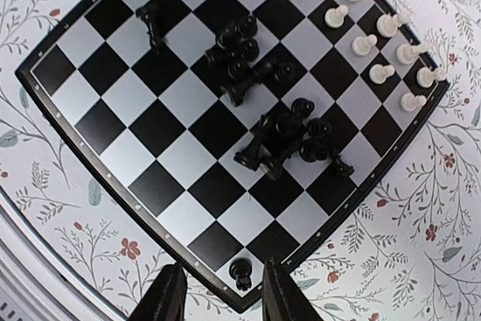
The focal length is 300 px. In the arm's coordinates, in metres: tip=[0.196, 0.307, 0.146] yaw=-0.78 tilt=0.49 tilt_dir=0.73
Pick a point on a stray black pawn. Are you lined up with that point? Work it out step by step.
Stray black pawn: pixel (240, 268)
Spot straight below the gripper: (216, 203)
Gap right in the image ≈ 0.017 m
Gap up in the image ≈ -0.055 m
Image right, in the arm's axes = (cos(yaw), sin(yaw)) = (cos(-0.78), sin(-0.78)) = (0.711, -0.703)
Image up, in the arm's axes = (-sin(yaw), cos(yaw)) = (0.703, 0.711)
Move = gap right · image right + gap up · image up = 0.017 · (0.711, -0.703) + (-0.055) · (0.703, 0.711) = (-0.027, -0.051) m
Goal = tip + move = (0.196, 0.307) + (-0.027, -0.051) = (0.169, 0.256) m
Length of the move = √((-0.027)² + (-0.051)²) = 0.058 m
Lined up (within 0.02 m)? 0.058 ≥ 0.02, so no
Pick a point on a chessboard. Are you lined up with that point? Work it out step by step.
Chessboard: pixel (142, 111)
Spot straight below the gripper: (216, 203)
Gap right in the image ≈ -0.053 m
Gap up in the image ≈ 0.067 m
Image right, in the arm's axes = (cos(yaw), sin(yaw)) = (cos(-0.78), sin(-0.78)) = (0.711, -0.703)
Image up, in the arm's axes = (-sin(yaw), cos(yaw)) = (0.703, 0.711)
Move = gap right · image right + gap up · image up = -0.053 · (0.711, -0.703) + 0.067 · (0.703, 0.711) = (0.009, 0.085) m
Goal = tip + move = (0.196, 0.307) + (0.009, 0.085) = (0.205, 0.392) m
Length of the move = √(0.009² + 0.085²) = 0.085 m
Lined up (within 0.02 m)? 0.085 ≥ 0.02, so no
